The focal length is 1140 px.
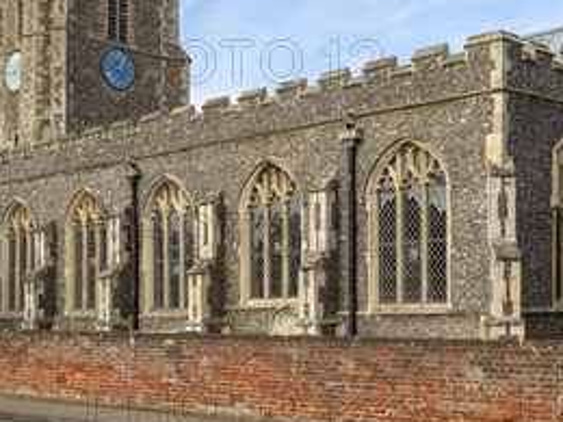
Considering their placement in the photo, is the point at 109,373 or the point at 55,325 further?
the point at 55,325

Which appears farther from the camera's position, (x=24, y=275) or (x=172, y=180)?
(x=24, y=275)

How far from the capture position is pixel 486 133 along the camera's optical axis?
21.1m

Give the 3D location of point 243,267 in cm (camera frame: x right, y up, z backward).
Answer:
(-87, -129, -2654)

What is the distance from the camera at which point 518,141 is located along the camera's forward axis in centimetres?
2129

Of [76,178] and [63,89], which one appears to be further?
[63,89]

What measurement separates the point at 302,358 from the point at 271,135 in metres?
10.5

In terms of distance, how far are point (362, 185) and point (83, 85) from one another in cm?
2107

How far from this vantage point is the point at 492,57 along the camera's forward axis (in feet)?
68.8

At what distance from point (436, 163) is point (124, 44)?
24344 mm

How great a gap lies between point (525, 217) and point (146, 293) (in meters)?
12.0

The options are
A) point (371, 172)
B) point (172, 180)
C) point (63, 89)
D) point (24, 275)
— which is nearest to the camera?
point (371, 172)

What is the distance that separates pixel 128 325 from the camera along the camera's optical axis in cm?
3009

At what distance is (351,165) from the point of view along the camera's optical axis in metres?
23.6

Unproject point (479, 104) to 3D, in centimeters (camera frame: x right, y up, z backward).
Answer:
(371, 199, -2129)

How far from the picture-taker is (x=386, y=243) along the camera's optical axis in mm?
23231

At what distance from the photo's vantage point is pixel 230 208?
1054 inches

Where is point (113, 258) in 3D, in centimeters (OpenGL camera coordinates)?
(-437, -123, -2998)

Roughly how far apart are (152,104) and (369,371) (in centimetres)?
3074

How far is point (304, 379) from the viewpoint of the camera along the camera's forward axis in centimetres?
1575

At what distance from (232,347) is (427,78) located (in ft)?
26.4

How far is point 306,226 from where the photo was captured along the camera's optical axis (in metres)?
24.4

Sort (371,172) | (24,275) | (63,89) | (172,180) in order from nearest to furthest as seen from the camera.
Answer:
(371,172) < (172,180) < (24,275) < (63,89)
